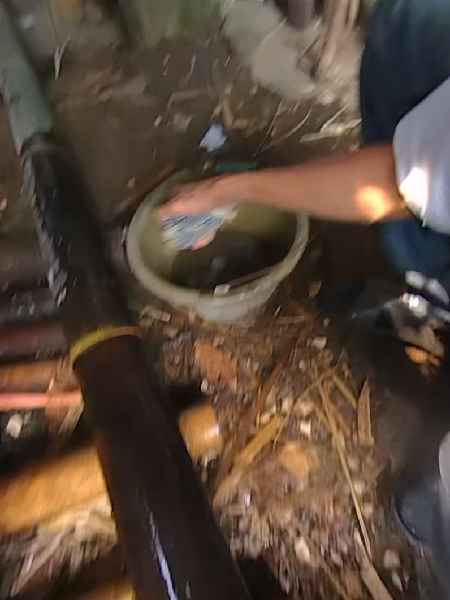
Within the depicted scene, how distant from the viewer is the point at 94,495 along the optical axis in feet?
1.71

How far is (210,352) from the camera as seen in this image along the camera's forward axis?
660 mm

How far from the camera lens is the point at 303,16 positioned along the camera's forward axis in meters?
1.14

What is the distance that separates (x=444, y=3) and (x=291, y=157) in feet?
2.14

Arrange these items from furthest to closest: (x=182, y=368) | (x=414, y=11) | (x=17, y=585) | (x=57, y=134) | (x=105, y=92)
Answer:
(x=105, y=92) → (x=57, y=134) → (x=182, y=368) → (x=17, y=585) → (x=414, y=11)

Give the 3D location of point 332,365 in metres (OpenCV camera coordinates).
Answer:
(0.192, 0.116, 0.621)

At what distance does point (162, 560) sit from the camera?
0.34m

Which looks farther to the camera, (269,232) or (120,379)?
(269,232)

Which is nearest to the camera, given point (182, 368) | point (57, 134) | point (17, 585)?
point (17, 585)

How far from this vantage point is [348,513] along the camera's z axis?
0.50 metres

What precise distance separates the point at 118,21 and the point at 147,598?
164.5 centimetres

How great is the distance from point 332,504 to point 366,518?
0.156 ft

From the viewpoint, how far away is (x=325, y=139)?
906 mm

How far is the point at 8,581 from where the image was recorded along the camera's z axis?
48.5 centimetres

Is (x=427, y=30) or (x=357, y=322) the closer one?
(x=427, y=30)

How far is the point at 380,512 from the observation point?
50.3 cm

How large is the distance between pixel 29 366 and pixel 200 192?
449 mm

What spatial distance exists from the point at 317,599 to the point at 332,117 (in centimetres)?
99.8

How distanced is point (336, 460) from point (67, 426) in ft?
1.46

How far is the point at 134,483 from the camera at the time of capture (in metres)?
0.41

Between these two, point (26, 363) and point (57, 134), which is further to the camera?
point (57, 134)

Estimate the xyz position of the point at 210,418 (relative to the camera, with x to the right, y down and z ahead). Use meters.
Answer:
(-0.022, 0.180, 0.543)

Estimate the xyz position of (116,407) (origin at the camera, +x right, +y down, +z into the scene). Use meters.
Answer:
(-0.133, 0.132, 0.443)
